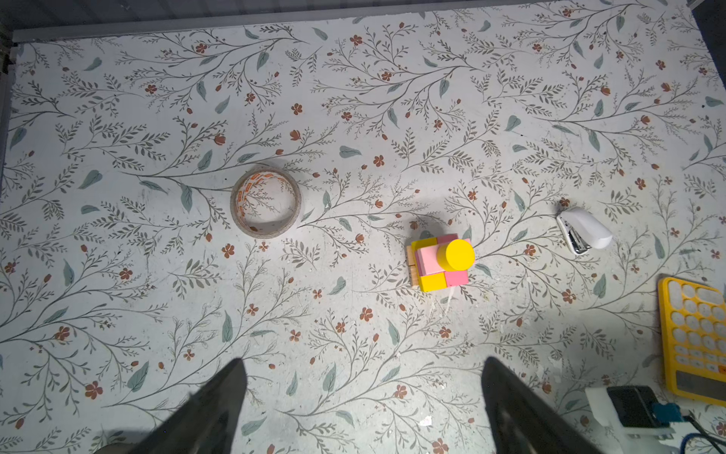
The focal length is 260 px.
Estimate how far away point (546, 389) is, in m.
0.326
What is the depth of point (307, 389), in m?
0.312
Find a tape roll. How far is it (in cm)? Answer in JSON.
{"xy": [266, 201], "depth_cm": 35.1}
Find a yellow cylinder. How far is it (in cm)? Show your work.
Pixel: (455, 254)
Edges: (452, 241), (458, 270)
Span in the image = √((458 − 452)² + (270 − 241)²) = 30 px
Real span ≈ 2.9 cm
Depth = focal length × real span ÷ span in the image = 260 × 2.9 ÷ 30 = 25.1 cm
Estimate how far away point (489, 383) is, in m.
0.090
